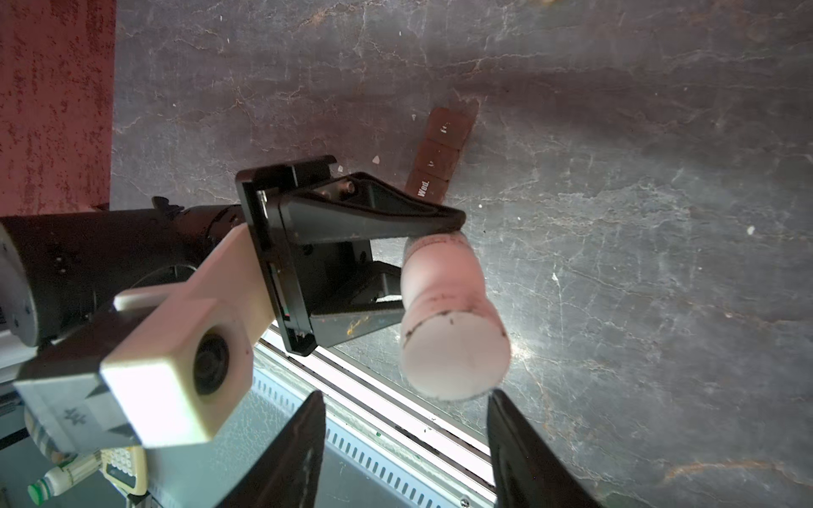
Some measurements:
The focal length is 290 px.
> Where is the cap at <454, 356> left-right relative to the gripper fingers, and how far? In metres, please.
I need to move sideways to line up with the cap at <454, 356>, and the move is 0.016 m to the right.
